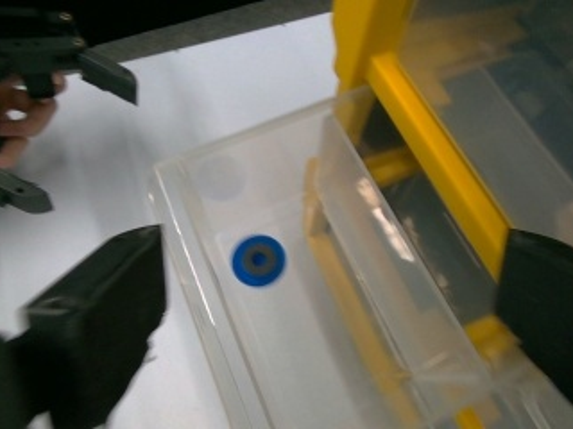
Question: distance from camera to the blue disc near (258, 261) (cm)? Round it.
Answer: 20 cm.

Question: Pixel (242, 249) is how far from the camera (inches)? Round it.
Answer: 8 in.

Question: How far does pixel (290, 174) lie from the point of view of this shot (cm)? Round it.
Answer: 20 cm.

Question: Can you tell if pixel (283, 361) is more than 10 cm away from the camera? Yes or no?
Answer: Yes.

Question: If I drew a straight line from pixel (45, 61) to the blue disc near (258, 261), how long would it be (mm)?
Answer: 191 mm.

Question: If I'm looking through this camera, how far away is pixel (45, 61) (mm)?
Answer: 248 mm.

